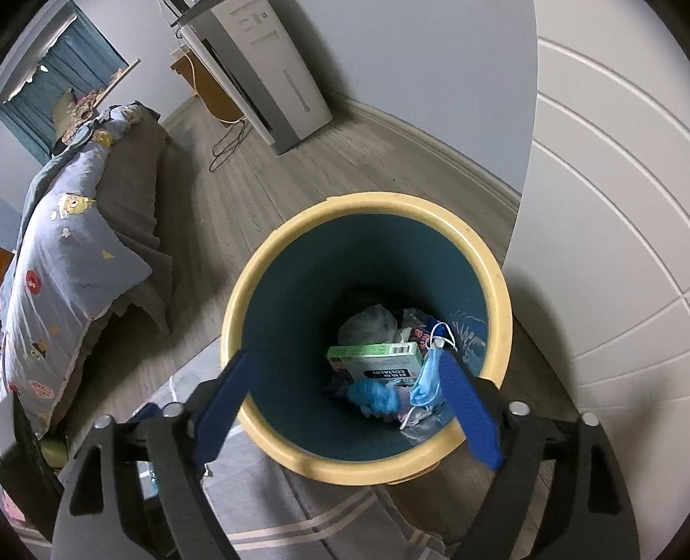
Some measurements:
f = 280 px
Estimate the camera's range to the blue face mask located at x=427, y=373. Approximately 31.1 cm.
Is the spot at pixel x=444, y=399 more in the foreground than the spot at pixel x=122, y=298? yes
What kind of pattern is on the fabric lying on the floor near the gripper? It is grey with pale stripes.
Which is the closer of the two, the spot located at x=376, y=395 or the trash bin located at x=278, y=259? The trash bin is closer to the camera.
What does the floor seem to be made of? It seems to be made of wood or wood-look planks.
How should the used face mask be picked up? Pinch it gently by an ear loop.
